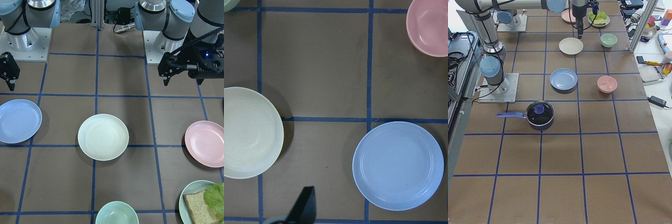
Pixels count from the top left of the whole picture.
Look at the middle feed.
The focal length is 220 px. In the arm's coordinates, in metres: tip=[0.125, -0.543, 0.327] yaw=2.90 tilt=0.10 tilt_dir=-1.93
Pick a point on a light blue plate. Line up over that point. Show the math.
Light blue plate: at (397, 166)
Spot straight below the gripper: (369, 137)
Offset right in the picture: about 0.065 m
Offset up in the picture: about -0.070 m
Picture right, in the arm's axes = (cos(yaw), sin(yaw)) = (cos(2.90), sin(2.90)) = (-0.971, 0.239)
Picture up, in the arm's axes = (-sin(yaw), cos(yaw)) = (-0.239, -0.971)
Move = offset right * picture right + offset up * picture up = 0.065 * (-0.971, 0.239) + (-0.070) * (-0.239, -0.971) = (-0.046, 0.084) m
Target = tip + move = (0.125, -0.543) + (-0.046, 0.084) = (0.079, -0.459) m
Length of the move = sqrt((-0.046)^2 + 0.084^2) = 0.096 m
Lined up already (within 0.02 m)? 0.096 >= 0.02, so no
